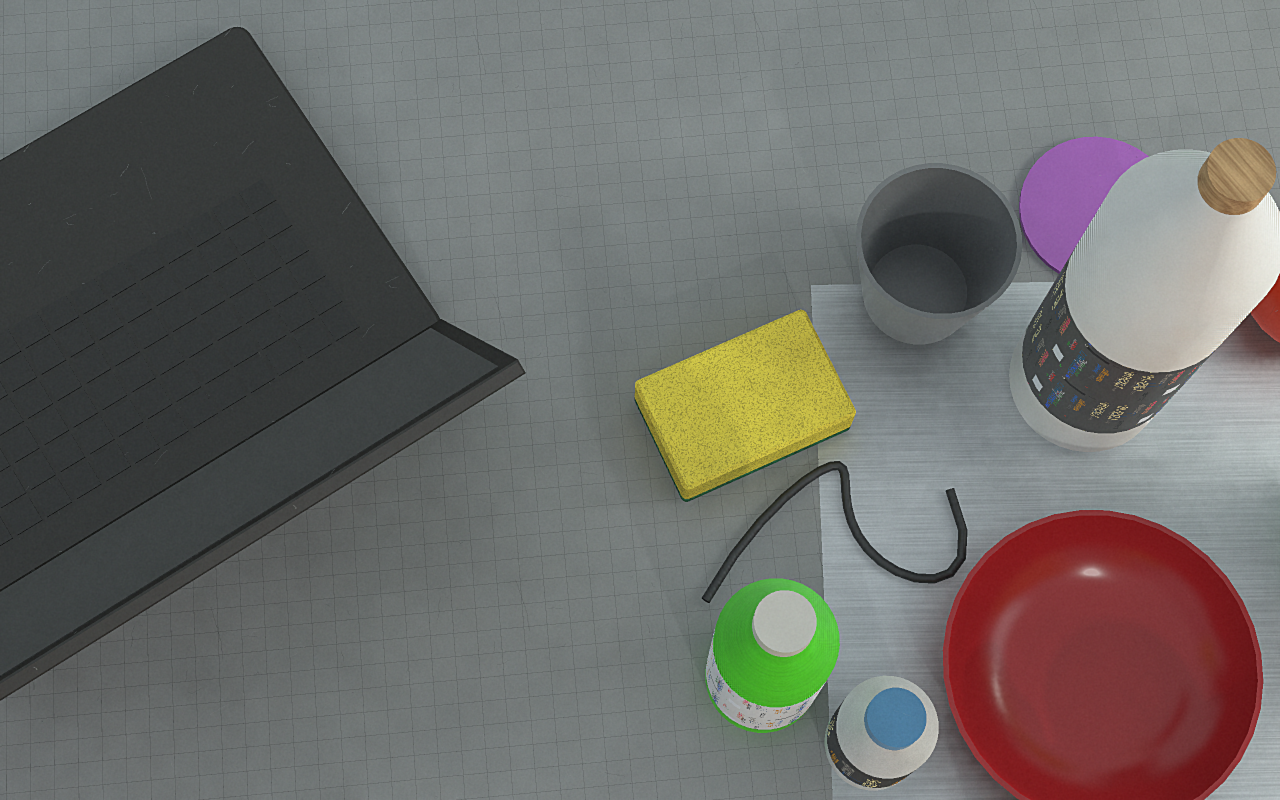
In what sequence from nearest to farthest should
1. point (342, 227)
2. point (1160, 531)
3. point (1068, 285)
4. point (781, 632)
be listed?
1. point (781, 632)
2. point (1068, 285)
3. point (1160, 531)
4. point (342, 227)

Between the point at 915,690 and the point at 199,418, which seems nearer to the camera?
the point at 915,690

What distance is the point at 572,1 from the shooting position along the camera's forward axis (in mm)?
1234

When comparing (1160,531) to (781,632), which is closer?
(781,632)

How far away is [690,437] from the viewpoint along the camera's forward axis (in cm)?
112.2

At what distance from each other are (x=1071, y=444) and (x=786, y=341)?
175 millimetres

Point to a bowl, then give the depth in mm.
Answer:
(1102, 662), 1115 mm

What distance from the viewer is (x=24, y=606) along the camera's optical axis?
1.035m

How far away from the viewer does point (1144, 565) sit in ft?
3.661

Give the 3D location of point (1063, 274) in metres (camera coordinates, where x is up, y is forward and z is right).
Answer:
(0.065, 1.028, 0.218)

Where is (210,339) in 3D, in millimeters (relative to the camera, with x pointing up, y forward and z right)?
(35, 1156, -249)

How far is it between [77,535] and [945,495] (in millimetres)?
494

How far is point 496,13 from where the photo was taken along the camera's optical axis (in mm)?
1232

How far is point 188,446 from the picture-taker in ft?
3.738

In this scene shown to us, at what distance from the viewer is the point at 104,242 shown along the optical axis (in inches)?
46.23

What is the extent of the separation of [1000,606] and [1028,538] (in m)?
0.042

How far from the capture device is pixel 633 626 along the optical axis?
1124 mm

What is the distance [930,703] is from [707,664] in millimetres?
125
